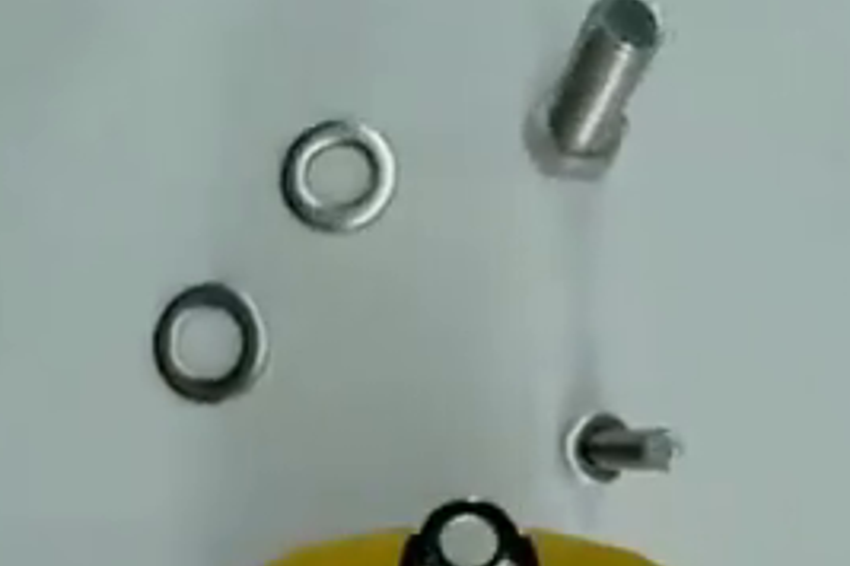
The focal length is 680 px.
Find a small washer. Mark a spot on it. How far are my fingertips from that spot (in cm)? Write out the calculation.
Where the fingertips would meet: at (460, 549), depth ~ 12.5 cm
Small washer: at (335, 135), depth ~ 20.6 cm
Forward = object depth - fingertip depth = 20.6 - 12.5 = 8.1 cm
Right of the fingertips ~ -3.6 cm
Down from the fingertips ~ -9.5 cm
Distance = sqrt(forward**2 + right**2 + down**2) = sqrt(8.1**2 + (-3.6)**2 + (-9.5)**2) = 13.0 cm
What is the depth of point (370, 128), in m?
0.207
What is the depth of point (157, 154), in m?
0.204
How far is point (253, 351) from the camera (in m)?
0.186
